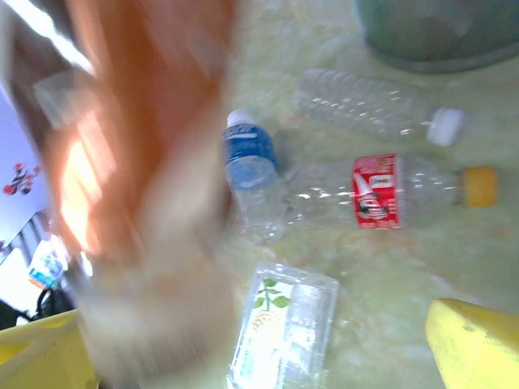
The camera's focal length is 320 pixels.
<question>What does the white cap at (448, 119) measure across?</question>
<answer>2.4 cm</answer>
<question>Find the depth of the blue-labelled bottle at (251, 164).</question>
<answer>31.8 cm</answer>
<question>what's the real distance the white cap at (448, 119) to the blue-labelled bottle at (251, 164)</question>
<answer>17.8 cm</answer>
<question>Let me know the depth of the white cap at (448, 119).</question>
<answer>26.1 cm</answer>
